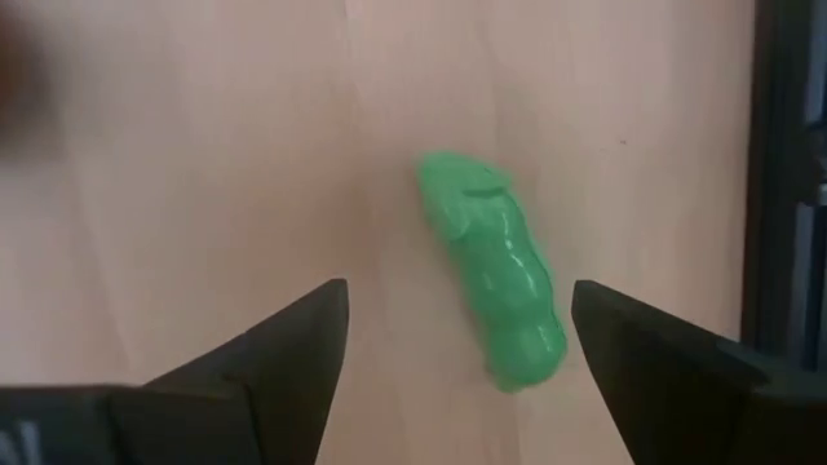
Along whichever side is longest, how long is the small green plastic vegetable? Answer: I'd say 8.0 centimeters.
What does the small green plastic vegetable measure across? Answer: The small green plastic vegetable: about 2.4 centimeters.
